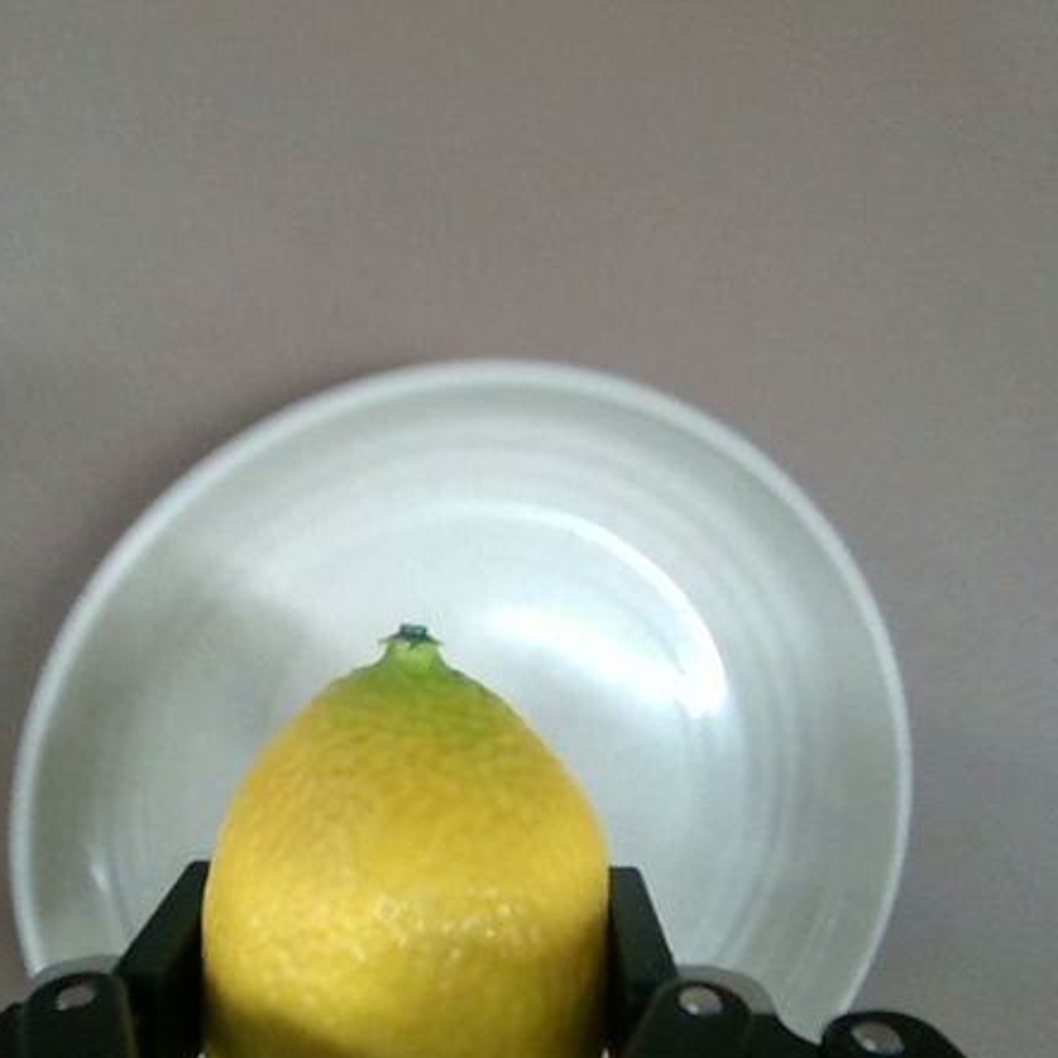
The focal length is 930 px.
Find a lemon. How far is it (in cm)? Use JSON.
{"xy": [408, 886], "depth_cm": 11.4}
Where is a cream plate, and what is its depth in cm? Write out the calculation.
Pixel: (611, 561)
Edge pixels: (55, 647), (906, 718)
Span in the image = sqrt((906 - 55)**2 + (718 - 647)**2) = 854 px
Actual span ~ 19.3 cm
Depth = focal length * actual span / span in the image = 930 * 19.3 / 854 = 21.0 cm
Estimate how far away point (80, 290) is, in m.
0.196
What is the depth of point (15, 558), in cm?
19.8
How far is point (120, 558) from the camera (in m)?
0.177
